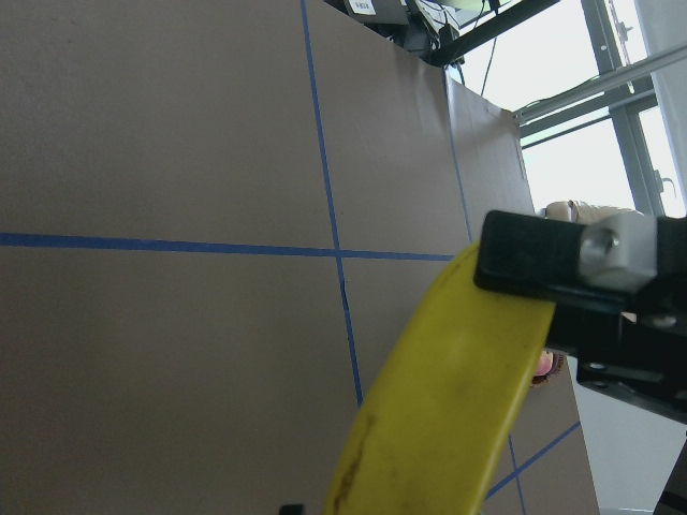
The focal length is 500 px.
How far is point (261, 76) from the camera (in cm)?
62.3
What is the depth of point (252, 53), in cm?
62.0
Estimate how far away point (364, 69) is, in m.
0.81
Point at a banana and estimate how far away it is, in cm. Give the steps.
Location: (435, 418)
Edges: (381, 372), (512, 423)
Size in pixels = √((512 − 381)² + (423 − 372)²) = 141 px
True size ≈ 3.6 cm
Distance = focal length × true size ÷ size in pixels = 500 × 3.6 ÷ 141 = 12.8 cm
